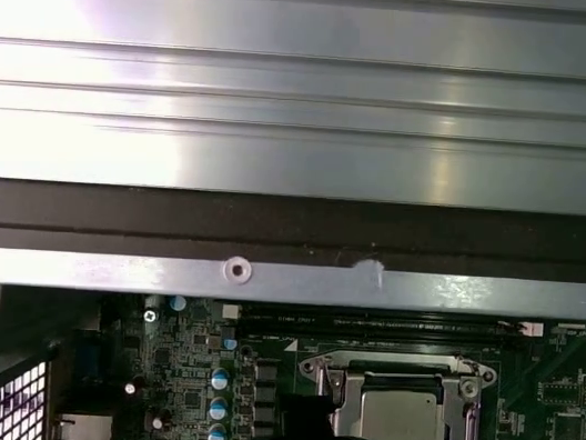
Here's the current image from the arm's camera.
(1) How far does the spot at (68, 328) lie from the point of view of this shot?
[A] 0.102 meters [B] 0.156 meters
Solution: [B] 0.156 meters
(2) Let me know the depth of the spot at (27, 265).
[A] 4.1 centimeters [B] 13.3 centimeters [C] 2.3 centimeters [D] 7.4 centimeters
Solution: [D] 7.4 centimeters
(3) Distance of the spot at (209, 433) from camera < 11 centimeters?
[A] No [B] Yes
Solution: [A] No
